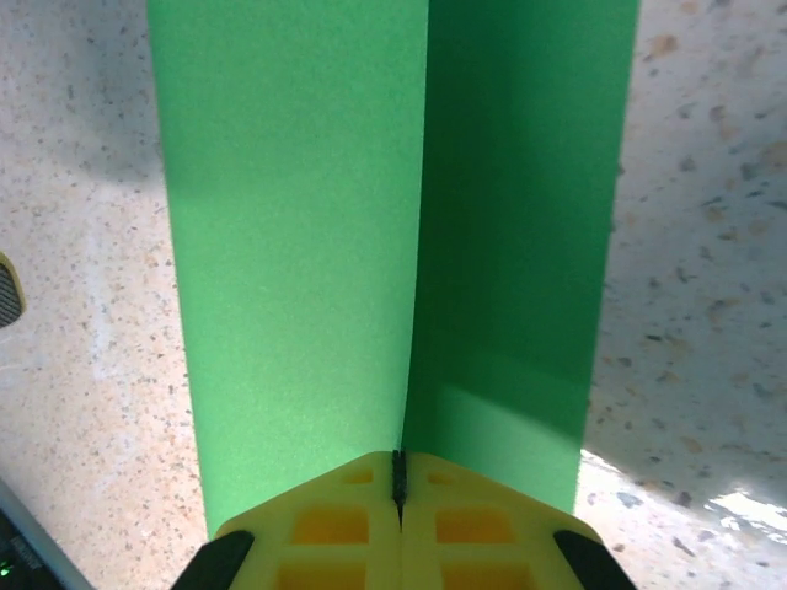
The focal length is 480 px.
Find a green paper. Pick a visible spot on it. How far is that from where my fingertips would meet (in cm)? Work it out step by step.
Where the fingertips would meet: pixel (402, 478), depth ≈ 9.3 cm
Green paper: pixel (529, 76), depth ≈ 8.9 cm
Ahead = object depth - fingertip depth = 8.9 - 9.3 = -0.4 cm
Right of the fingertips ≈ 2.3 cm
Down from the fingertips ≈ -7.6 cm
Total distance = sqrt(ahead^2 + right^2 + down^2) = sqrt((-0.4)^2 + 2.3^2 + (-7.6)^2) = 8.0 cm
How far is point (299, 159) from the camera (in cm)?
12.5
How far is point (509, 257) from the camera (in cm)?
9.8
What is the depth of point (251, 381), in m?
0.156
